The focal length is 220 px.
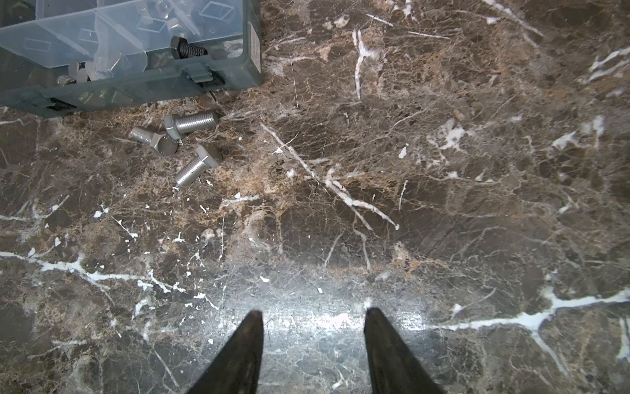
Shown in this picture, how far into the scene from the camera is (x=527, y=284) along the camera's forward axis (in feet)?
0.625

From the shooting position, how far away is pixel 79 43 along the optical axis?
250 mm

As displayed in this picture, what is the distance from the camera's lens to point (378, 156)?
0.718ft

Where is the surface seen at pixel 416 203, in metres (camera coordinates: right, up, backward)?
(0.097, -0.007, -0.210)

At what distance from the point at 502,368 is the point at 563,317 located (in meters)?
0.064

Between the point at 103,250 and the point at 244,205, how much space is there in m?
0.180

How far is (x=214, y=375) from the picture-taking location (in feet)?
0.201

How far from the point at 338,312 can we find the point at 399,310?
0.185 ft

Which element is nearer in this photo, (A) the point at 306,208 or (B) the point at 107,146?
(A) the point at 306,208

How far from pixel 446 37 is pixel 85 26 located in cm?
36.7

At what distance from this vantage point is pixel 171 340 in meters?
0.236

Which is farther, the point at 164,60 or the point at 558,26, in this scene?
the point at 164,60

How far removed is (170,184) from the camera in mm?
251

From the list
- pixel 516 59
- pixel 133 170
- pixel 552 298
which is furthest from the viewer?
pixel 133 170

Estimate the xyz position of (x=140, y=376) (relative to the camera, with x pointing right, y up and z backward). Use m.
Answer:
(-0.187, -0.181, -0.238)

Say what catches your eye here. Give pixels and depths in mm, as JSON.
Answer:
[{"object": "black screw", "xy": [188, 49], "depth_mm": 241}]

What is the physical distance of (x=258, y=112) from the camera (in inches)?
9.53

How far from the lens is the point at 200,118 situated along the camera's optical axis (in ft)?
0.771
